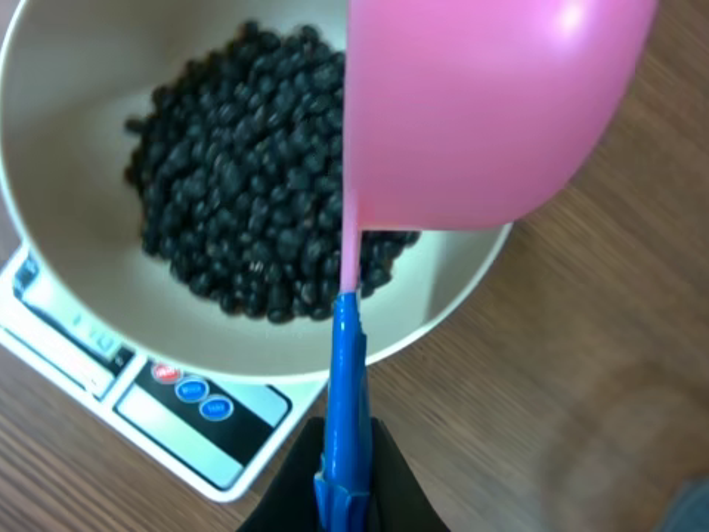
Tool tip moves 80 mm along its heading. Still short of the scale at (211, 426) afterwards?
1) No 2) Yes
2
How far does the arm still need to advance before the fingertips are even with the scoop?
12 mm
Align with the scale: left or right?
1) left 2) right
1
